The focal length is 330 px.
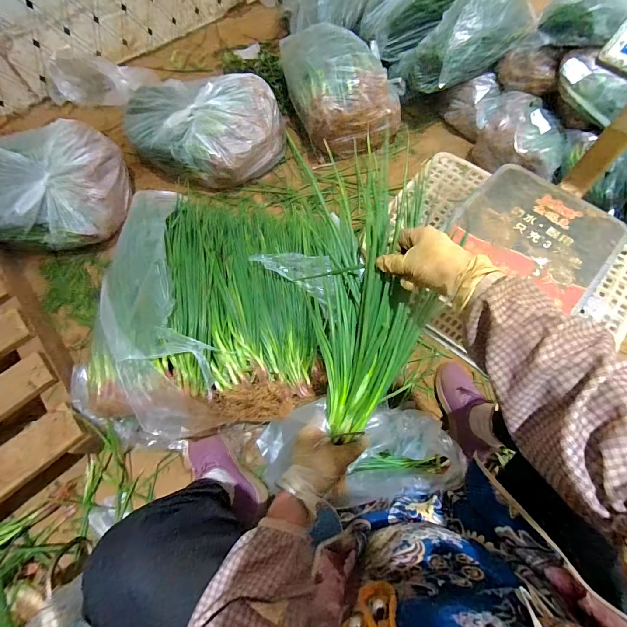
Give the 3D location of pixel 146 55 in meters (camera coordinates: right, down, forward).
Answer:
(-0.672, -1.045, 1.332)

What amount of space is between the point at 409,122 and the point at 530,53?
0.382 m

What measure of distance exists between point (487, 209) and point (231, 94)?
778 mm

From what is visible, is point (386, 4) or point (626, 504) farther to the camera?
point (386, 4)

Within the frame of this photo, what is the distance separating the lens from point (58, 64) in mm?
1211

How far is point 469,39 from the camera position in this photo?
2.997ft

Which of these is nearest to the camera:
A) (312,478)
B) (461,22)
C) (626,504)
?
(626,504)

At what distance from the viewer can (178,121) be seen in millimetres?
924

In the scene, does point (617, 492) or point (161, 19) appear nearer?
point (617, 492)

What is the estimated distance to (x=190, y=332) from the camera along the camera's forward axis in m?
0.598

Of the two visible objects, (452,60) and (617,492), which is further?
(452,60)

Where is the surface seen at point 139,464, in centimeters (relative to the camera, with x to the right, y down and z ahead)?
(-39.3, 34.2, 77.1)

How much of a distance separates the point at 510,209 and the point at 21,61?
64.34 inches

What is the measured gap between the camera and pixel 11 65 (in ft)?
3.762

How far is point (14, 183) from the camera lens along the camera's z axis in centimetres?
87.2

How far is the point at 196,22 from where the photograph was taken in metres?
1.384

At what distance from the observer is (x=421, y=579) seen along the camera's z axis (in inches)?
13.97

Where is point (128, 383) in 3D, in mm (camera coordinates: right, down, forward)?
(-330, 124, 604)

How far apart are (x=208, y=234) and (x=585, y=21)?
110.5cm

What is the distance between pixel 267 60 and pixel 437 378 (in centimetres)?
131.0

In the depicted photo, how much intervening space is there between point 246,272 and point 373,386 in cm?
38.3

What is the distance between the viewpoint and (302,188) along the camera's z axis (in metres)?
1.098

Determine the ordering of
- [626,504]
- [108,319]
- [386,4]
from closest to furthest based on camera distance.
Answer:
1. [626,504]
2. [108,319]
3. [386,4]
